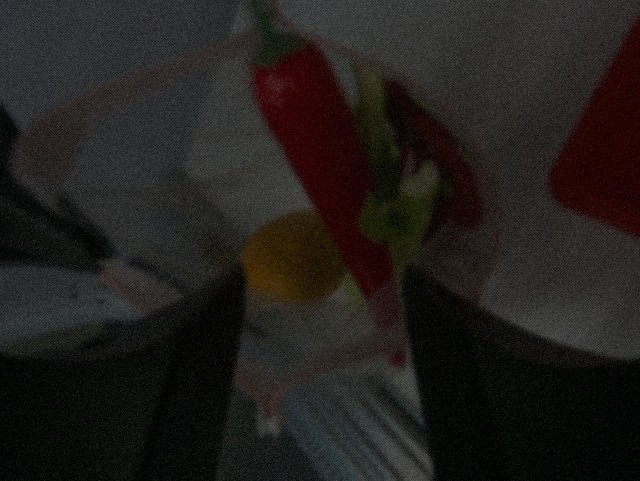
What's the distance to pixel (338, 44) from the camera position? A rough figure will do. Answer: 47 centimeters
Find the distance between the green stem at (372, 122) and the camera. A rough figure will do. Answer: 18 centimeters
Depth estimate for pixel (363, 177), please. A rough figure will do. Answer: 17 centimeters
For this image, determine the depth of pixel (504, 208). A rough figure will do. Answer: 34 centimeters
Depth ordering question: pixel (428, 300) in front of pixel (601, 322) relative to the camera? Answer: yes
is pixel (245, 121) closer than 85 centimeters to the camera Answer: yes
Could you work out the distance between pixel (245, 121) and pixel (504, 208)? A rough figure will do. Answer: 42 centimeters
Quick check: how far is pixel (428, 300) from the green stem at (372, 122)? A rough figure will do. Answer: 9 centimeters
